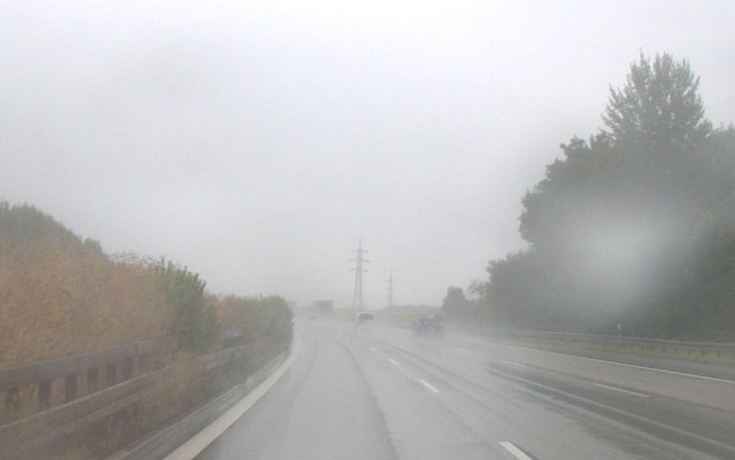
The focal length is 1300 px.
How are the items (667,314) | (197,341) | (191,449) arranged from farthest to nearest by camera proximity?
(667,314) > (197,341) > (191,449)

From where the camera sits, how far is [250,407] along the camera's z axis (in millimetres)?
22747

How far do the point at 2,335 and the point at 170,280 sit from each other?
11351mm

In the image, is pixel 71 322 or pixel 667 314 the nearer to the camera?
pixel 71 322

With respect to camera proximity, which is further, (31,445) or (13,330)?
(13,330)

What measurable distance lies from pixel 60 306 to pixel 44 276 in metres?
0.43

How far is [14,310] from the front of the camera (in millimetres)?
12428

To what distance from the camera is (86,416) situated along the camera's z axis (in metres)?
13.5

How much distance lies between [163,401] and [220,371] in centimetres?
1088

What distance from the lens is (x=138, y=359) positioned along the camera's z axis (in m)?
20.8

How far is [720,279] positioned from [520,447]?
1969 inches

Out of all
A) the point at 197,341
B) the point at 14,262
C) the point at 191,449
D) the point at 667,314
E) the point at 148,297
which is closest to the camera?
the point at 14,262

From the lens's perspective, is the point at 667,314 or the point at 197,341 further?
the point at 667,314

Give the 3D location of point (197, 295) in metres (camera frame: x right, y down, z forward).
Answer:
(-3.11, 1.14, 23.88)

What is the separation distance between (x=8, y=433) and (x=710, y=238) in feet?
200

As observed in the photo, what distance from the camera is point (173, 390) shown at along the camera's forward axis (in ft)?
52.5

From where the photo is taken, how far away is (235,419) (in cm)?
1944

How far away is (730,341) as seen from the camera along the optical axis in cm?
6197

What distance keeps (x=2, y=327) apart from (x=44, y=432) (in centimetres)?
280

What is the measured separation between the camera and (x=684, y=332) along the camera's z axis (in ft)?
219

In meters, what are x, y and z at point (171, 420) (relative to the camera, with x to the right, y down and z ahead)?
(-2.63, 2.43, 17.41)

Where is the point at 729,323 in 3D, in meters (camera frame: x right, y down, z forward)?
(18.09, 4.47, 64.77)

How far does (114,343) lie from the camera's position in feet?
56.3
